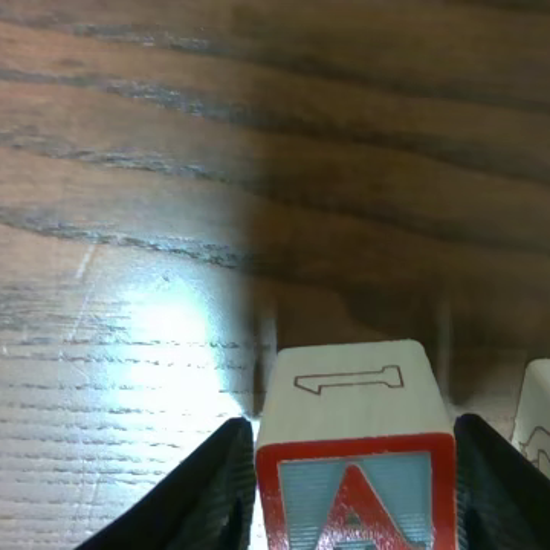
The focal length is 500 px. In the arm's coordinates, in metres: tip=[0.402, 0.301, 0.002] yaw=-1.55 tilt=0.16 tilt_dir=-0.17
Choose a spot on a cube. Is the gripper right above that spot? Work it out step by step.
Cube: at (356, 448)
Spot straight below the gripper: (345, 454)
Error right in the image ≈ 0.001 m
Error up in the image ≈ 0.015 m
Image right, in the arm's axes = (cos(yaw), sin(yaw)) = (cos(-1.55), sin(-1.55)) = (0.021, -1.000)
Image up, in the arm's axes = (-sin(yaw), cos(yaw)) = (1.000, 0.021)
Move = error right * image right + error up * image up = 0.001 * (0.021, -1.000) + 0.015 * (1.000, 0.021) = (0.015, -0.001) m
Target = tip + move = (0.402, 0.301) + (0.015, -0.001) = (0.417, 0.300) m
Length of the move = sqrt(0.015^2 + (-0.001)^2) = 0.015 m
Lined up (within 0.02 m)? 0.015 < 0.02, so yes
